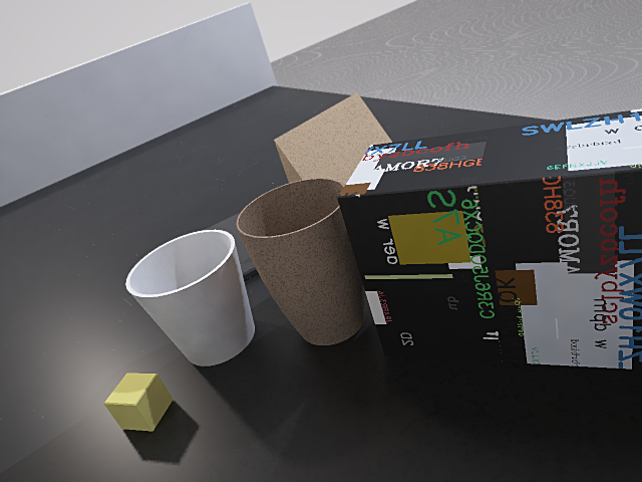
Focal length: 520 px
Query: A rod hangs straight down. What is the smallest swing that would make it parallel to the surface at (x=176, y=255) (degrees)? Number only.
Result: 10
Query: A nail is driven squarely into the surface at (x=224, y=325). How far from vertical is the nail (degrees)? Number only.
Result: 81
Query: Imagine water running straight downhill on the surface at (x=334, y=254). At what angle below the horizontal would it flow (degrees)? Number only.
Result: 87
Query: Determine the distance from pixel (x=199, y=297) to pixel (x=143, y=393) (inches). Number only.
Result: 3
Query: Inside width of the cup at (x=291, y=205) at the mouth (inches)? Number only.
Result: 3
